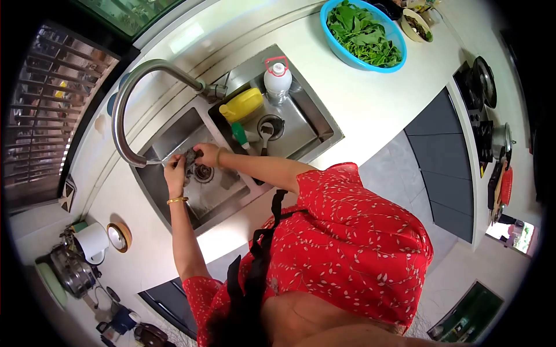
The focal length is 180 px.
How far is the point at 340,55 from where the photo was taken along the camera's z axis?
494mm

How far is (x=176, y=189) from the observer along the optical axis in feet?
1.255

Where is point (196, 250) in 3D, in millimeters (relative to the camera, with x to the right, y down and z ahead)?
(-181, 198, 340)

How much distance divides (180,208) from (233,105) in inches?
13.58

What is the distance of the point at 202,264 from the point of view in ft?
1.086

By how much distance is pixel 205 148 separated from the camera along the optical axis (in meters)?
0.447

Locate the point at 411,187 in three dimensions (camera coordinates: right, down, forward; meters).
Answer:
(1.311, 0.242, 1.362)

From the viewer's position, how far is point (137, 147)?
535 millimetres

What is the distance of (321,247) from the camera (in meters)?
0.171

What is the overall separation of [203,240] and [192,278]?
325mm

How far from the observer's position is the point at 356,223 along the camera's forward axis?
0.166 metres

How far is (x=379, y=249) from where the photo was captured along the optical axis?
122mm

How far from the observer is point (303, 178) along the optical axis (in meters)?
0.284

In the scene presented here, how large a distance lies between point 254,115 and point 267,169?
17.21 inches

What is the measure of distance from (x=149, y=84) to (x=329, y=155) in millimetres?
630

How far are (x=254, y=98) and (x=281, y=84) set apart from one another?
9.6 cm

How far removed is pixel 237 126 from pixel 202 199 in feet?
1.461

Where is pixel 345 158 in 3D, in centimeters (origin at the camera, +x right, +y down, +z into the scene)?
(22.9, -1.6, 56.9)
